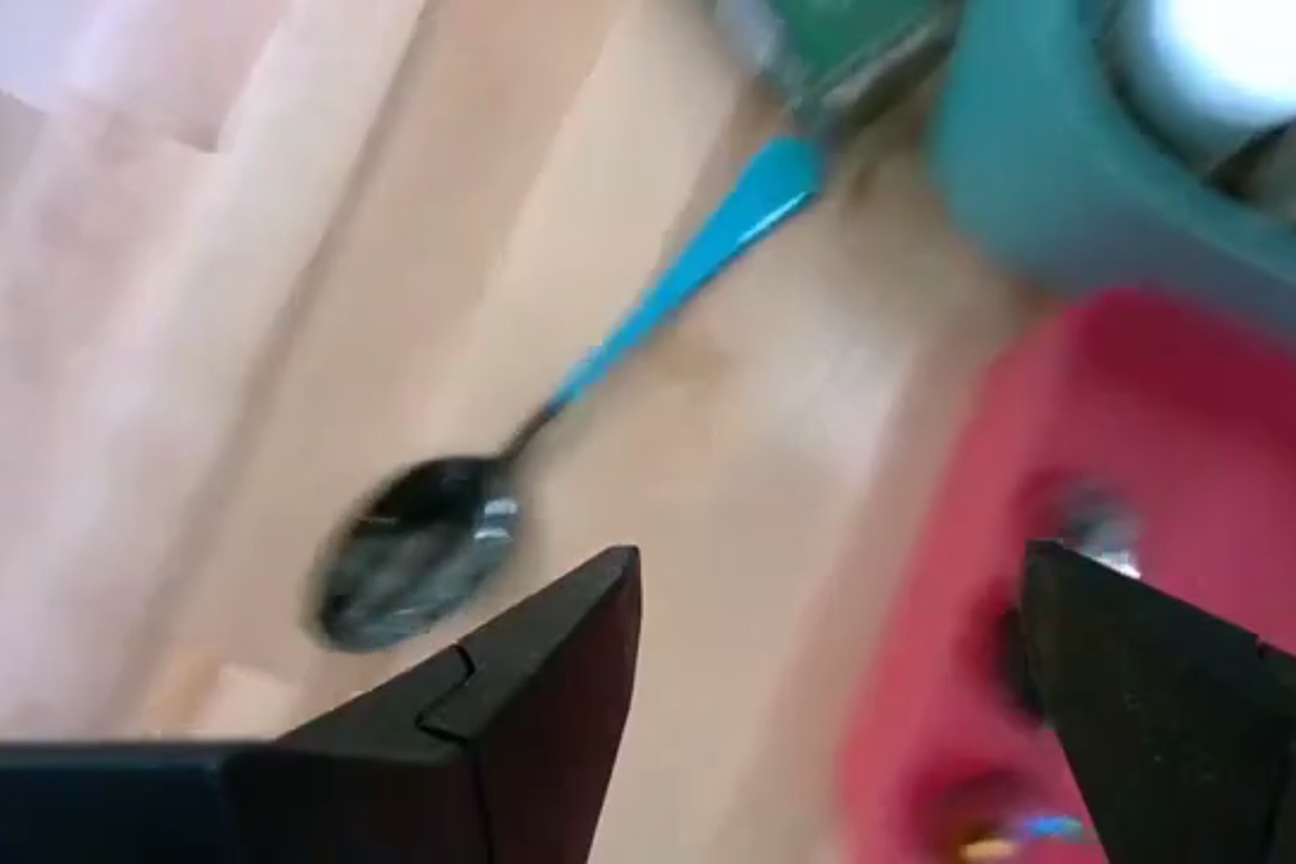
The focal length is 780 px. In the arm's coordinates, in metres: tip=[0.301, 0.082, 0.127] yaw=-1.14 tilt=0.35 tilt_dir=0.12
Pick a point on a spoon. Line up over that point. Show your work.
Spoon: at (416, 550)
Spot straight below the gripper: (748, 491)
Error right in the image: about -0.095 m
Error up in the image: about -0.015 m
Image right, in the arm's axes = (cos(yaw), sin(yaw)) = (cos(-1.14), sin(-1.14)) = (0.418, -0.909)
Image up, in the arm's axes = (-sin(yaw), cos(yaw)) = (0.909, 0.418)
Move = error right * image right + error up * image up = -0.095 * (0.418, -0.909) + (-0.015) * (0.909, 0.418) = (-0.053, 0.080) m
Target = tip + move = (0.301, 0.082) + (-0.053, 0.080) = (0.248, 0.162) m
Distance to move = sqrt((-0.053)^2 + 0.080^2) = 0.096 m
Already lined up (within 0.02 m)? 0.096 >= 0.02, so no
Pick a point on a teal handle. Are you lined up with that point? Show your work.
Teal handle: at (781, 181)
Spot straight below the gripper: (748, 491)
Error right in the image: about 0.009 m
Error up in the image: about 0.096 m
Image right, in the arm's axes = (cos(yaw), sin(yaw)) = (cos(-1.14), sin(-1.14)) = (0.418, -0.909)
Image up, in the arm's axes = (-sin(yaw), cos(yaw)) = (0.909, 0.418)
Move = error right * image right + error up * image up = 0.009 * (0.418, -0.909) + 0.096 * (0.909, 0.418) = (0.091, 0.032) m
Target = tip + move = (0.301, 0.082) + (0.091, 0.032) = (0.392, 0.114) m
Distance to move = sqrt(0.091^2 + 0.032^2) = 0.096 m
Lined up (within 0.02 m)? 0.096 >= 0.02, so no
